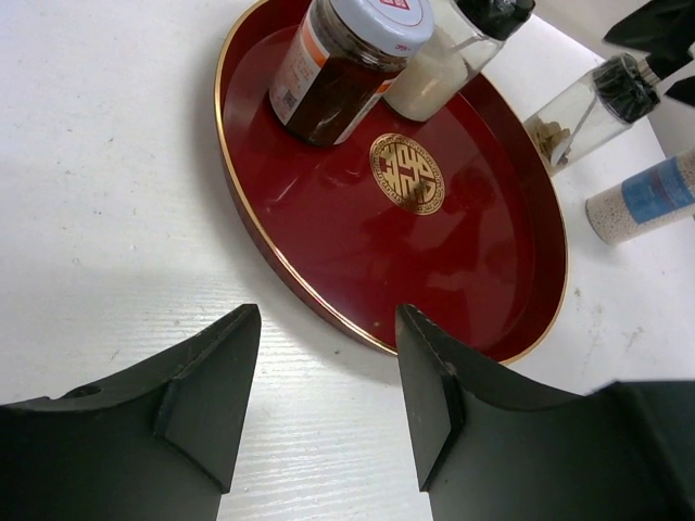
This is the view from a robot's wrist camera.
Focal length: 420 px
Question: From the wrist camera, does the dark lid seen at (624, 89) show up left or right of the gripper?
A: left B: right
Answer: B

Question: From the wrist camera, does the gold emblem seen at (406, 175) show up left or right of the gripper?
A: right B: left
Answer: A

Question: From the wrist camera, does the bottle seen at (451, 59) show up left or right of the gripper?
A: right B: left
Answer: A

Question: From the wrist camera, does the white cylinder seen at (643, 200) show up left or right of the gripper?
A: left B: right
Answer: B

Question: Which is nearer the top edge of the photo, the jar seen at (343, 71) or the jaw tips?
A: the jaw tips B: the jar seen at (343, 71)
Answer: B

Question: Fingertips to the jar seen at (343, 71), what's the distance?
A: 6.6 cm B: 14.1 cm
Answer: B

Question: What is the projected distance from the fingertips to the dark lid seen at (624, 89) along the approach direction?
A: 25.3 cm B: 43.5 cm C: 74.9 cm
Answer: A

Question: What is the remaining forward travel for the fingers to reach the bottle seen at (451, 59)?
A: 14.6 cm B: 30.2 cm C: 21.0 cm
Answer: C

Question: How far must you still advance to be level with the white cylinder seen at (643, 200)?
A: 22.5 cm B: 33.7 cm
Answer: A

